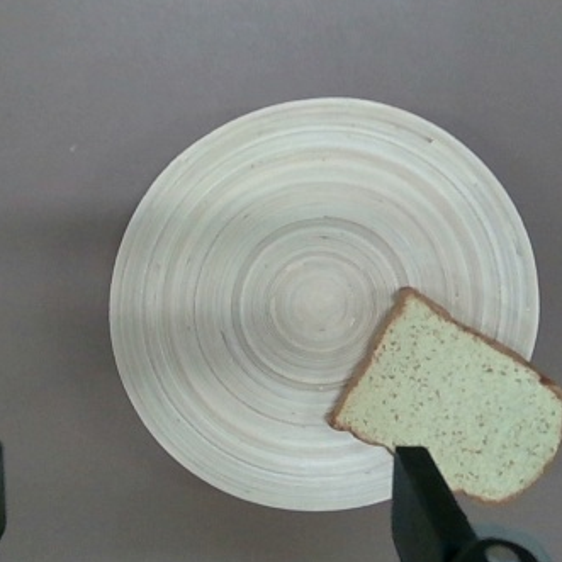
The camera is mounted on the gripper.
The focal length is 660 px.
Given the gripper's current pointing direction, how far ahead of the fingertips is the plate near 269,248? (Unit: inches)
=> 12.3
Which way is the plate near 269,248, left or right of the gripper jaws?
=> right
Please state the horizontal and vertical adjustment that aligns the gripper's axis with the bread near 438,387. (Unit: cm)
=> right 14.8, down 9.0
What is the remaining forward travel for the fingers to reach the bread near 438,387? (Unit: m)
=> 0.292
